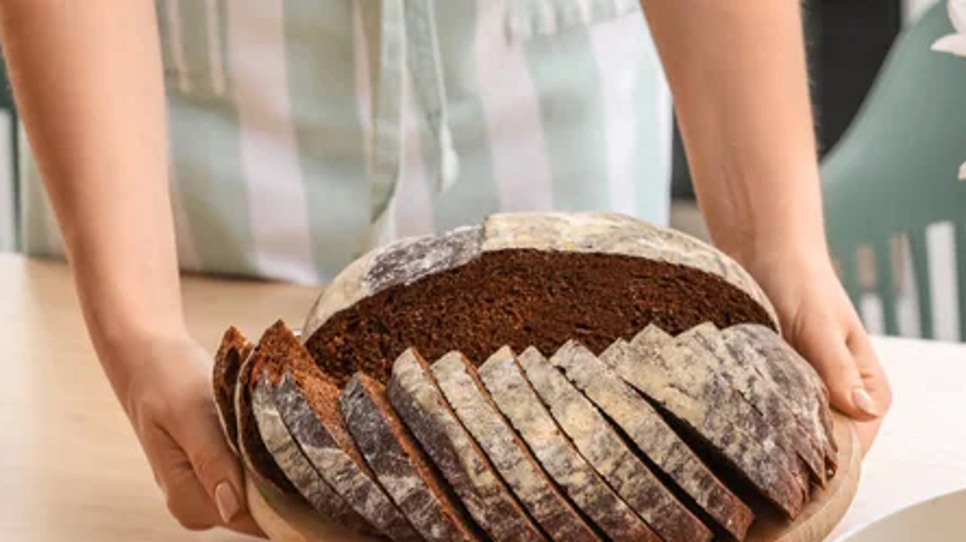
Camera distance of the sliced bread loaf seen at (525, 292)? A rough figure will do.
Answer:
~1.50 metres
